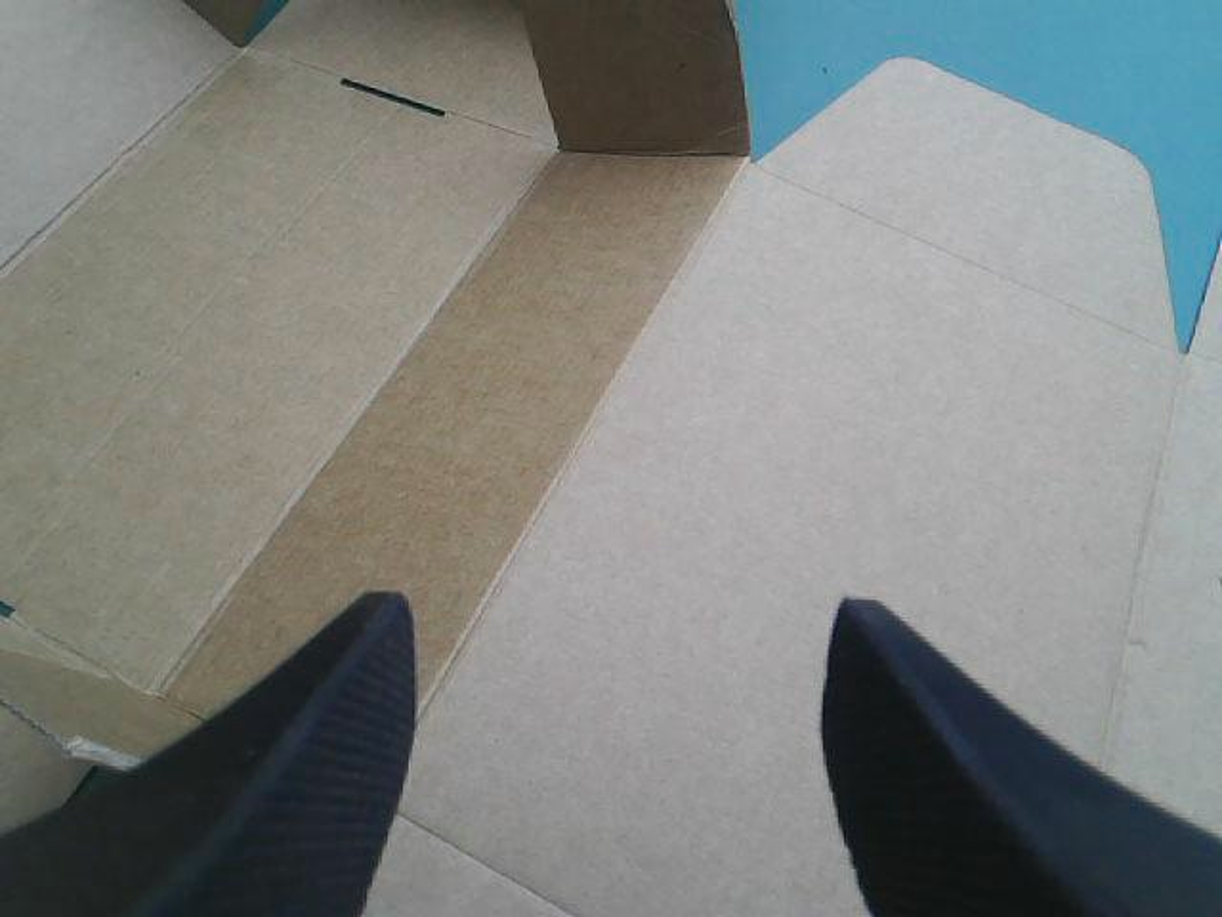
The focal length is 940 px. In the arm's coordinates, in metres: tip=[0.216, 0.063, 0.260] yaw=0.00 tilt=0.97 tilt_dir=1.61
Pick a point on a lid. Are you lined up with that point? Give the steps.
Lid: pixel (879, 419)
Going straight down, the gripper lands at: (642, 883)
Gap right in the picture ≈ 0.088 m
Gap up in the picture ≈ 0.154 m
Picture right, in the arm's axes = (cos(yaw), sin(yaw)) = (cos(0.00), sin(0.00)) = (1.000, 0.000)
Picture up, in the arm's axes = (-sin(yaw), cos(yaw)) = (0.000, 1.000)
Move = gap right · picture right + gap up · picture up = 0.088 · (1.000, 0.000) + 0.154 · (0.000, 1.000) = (0.088, 0.154) m
Target = tip + move = (0.216, 0.063) + (0.088, 0.154) = (0.304, 0.217) m
Distance to move = √(0.088² + 0.154²) = 0.177 m
Lined up (within 0.02 m)? 0.177 ≥ 0.02, so no
